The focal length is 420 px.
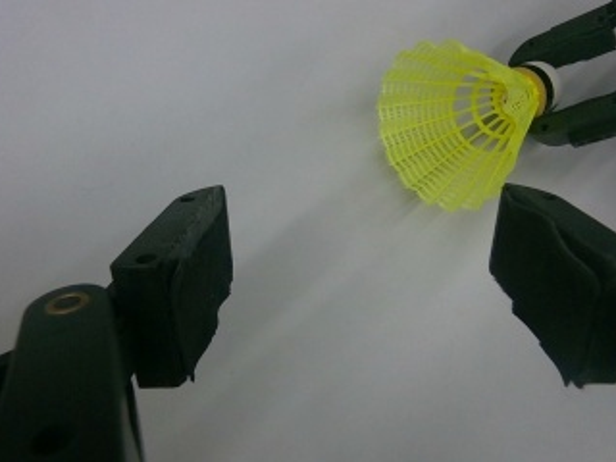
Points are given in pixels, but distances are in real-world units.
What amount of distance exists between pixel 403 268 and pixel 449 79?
0.084 metres

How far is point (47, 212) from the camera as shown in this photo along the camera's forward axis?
17.7 cm

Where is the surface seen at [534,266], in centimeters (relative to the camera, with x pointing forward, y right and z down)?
(8.9, 5.0, 0.8)

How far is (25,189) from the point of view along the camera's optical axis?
17.8 cm

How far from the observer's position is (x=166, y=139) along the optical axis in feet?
0.618

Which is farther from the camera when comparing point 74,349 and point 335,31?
point 335,31

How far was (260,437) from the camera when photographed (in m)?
0.167

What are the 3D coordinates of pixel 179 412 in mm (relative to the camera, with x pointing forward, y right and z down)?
(167, -50, 71)

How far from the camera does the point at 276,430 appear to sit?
0.553 ft

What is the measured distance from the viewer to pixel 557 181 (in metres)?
0.203

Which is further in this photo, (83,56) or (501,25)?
(501,25)

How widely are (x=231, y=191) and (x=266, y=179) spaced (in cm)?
1.6

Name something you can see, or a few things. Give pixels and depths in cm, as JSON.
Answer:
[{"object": "held shuttlecock", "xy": [459, 120], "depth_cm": 18.2}]

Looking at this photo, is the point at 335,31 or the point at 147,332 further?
the point at 335,31

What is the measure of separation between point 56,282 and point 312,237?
0.105 metres

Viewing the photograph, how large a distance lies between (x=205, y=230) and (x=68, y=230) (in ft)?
0.372

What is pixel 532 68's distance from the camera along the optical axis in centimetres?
17.8

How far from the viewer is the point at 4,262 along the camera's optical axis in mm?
172
